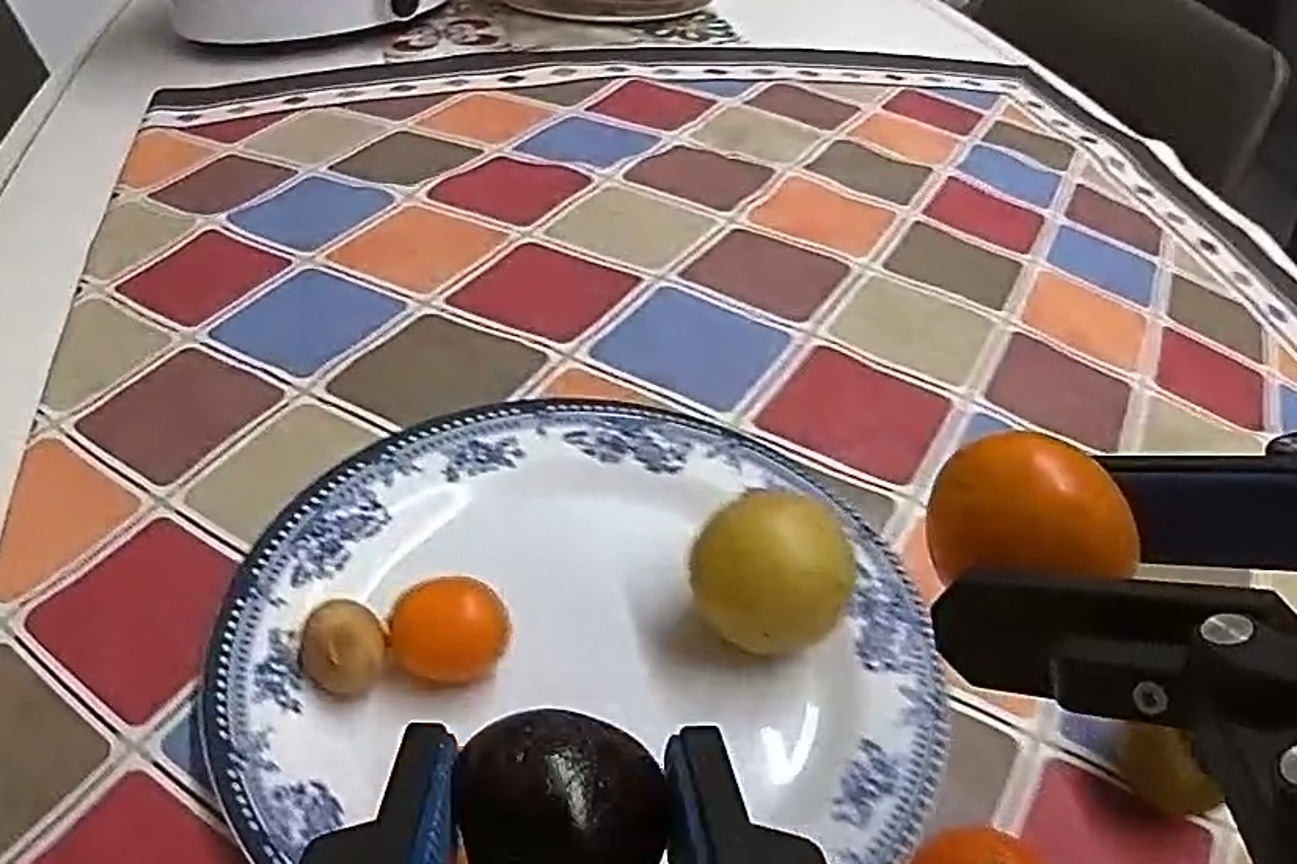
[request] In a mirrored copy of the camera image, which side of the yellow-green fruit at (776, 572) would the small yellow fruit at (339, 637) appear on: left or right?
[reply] Right
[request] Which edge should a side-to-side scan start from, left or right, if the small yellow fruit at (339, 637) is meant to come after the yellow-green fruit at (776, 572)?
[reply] Right
